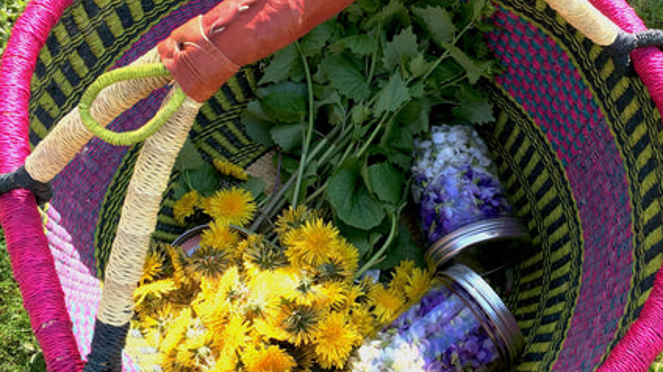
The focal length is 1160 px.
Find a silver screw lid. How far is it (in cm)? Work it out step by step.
Position in the image: (477, 236)
Edge pixels: (426, 252), (524, 225)
Apparent size = √((524 - 426)² + (252 - 225)²) = 102 px
True size ≈ 6.0 cm
Distance = focal length × true size / apparent size = 1160 × 6.0 / 102 = 68.2 cm
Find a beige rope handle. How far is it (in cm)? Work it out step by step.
Position in the image: (141, 214)
Edge pixels: (107, 321), (175, 89)
Apparent size = √((175 - 107)² + (321 - 89)²) = 242 px
True size ≈ 11.6 cm
Distance = focal length × true size / apparent size = 1160 × 11.6 / 242 = 55.6 cm
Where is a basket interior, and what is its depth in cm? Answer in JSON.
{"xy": [532, 139], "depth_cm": 74.2}
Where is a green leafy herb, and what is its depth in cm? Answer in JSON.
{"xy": [371, 105], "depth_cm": 71.7}
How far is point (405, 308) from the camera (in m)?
0.686
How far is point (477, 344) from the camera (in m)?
0.664
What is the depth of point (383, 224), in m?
0.727
